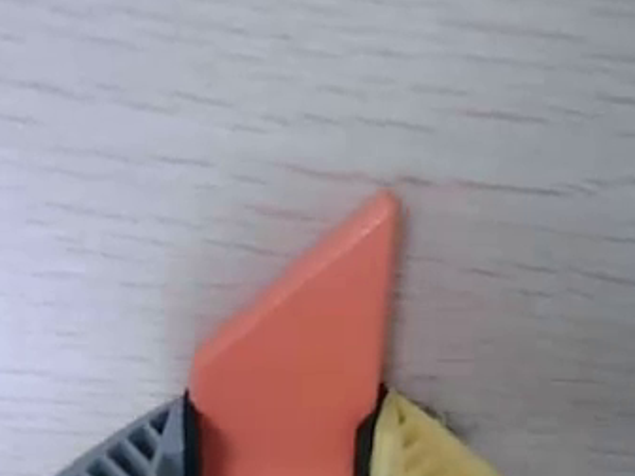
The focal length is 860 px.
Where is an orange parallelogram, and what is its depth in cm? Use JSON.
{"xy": [282, 384], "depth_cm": 11.5}
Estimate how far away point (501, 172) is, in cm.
10.2
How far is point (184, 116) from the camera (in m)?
0.101
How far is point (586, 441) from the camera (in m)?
0.115
